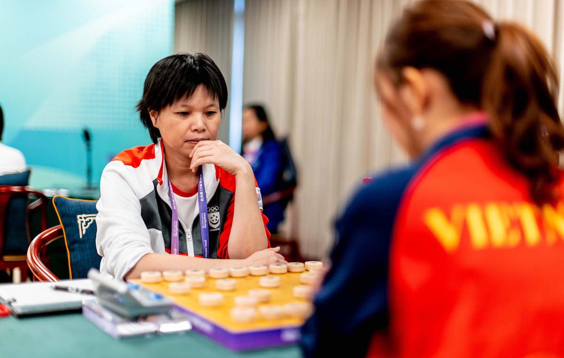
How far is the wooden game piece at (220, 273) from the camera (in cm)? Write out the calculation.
Endpoints: (208, 274), (229, 273)
Actual size: about 4.2 cm
Apparent size = sqrt((229 - 208)^2 + (274 - 273)^2) = 21 px
Focal length: about 570 px
Distance = focal length * actual size / apparent size = 570 * 4.2 / 21 = 114.0 cm
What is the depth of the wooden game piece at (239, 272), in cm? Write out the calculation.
Endpoints: (229, 273), (248, 272)
Actual size: about 4.0 cm
Apparent size = sqrt((248 - 229)^2 + (273 - 272)^2) = 19 px
Distance = focal length * actual size / apparent size = 570 * 4.0 / 19 = 120.0 cm
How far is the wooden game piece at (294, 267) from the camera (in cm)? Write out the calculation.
Endpoints: (287, 267), (304, 267)
Actual size: about 3.9 cm
Apparent size = 304 - 287 = 17 px
Distance = focal length * actual size / apparent size = 570 * 3.9 / 17 = 130.8 cm
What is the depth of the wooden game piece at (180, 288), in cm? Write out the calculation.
Endpoints: (168, 288), (190, 288)
Actual size: about 4.0 cm
Apparent size = 190 - 168 = 22 px
Distance = focal length * actual size / apparent size = 570 * 4.0 / 22 = 103.6 cm
